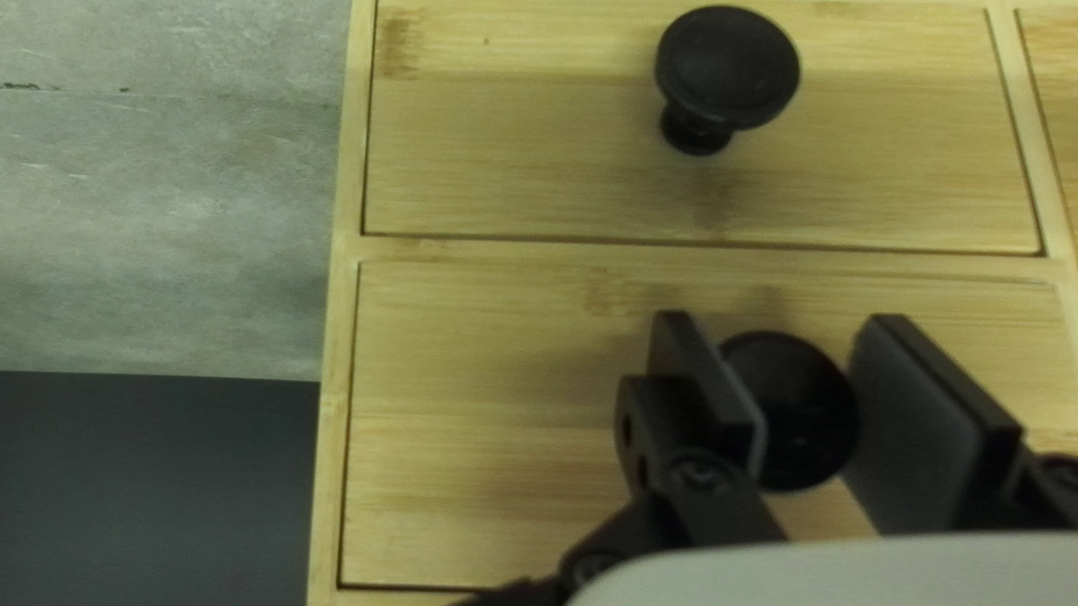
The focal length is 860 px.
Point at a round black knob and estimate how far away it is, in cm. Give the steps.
Location: (726, 63)
Edge pixels: (667, 102), (784, 33)
Size in pixels = sqrt((784 - 667)**2 + (102 - 33)**2) = 136 px
Physical size ~ 2.9 cm
Depth = focal length * physical size / size in pixels = 860 * 2.9 / 136 = 18.3 cm
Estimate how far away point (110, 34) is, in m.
0.254
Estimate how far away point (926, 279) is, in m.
0.189
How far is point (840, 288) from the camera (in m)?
0.187
